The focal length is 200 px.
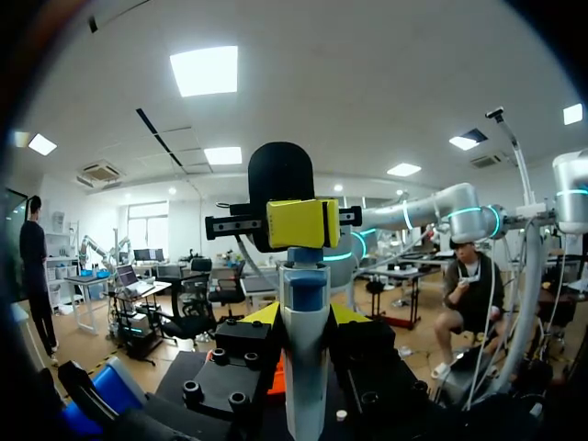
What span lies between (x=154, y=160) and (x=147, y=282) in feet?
6.68

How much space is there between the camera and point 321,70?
1.33 meters

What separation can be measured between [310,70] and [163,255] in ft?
17.96

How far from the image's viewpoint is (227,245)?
4.88 metres

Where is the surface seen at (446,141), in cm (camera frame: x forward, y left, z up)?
(241.9, -243.0, 150.6)

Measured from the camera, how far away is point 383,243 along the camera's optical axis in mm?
4400

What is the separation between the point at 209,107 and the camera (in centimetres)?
163.8

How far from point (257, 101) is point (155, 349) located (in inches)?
119.18

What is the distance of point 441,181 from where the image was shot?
4684 mm

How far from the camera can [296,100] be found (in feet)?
5.86

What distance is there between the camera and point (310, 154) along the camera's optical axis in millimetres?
3249

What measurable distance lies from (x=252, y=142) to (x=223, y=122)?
2.231 feet

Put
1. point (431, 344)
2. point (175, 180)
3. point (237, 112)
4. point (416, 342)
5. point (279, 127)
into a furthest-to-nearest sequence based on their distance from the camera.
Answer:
1. point (175, 180)
2. point (279, 127)
3. point (237, 112)
4. point (416, 342)
5. point (431, 344)

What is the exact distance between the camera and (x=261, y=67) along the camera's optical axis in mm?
1239

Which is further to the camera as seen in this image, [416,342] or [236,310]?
[236,310]

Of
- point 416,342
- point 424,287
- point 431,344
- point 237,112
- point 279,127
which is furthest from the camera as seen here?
point 424,287

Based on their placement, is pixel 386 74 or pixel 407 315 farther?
pixel 407 315

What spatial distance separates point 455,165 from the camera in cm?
336.2

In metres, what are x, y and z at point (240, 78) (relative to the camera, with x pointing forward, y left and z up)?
(1.333, 0.586, 1.406)

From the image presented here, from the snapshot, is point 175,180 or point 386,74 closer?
point 386,74

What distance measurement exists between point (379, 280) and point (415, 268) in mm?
2228

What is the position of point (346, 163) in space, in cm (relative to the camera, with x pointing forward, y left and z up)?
(366.5, -86.2, 133.5)

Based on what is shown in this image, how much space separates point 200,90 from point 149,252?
4.90 m
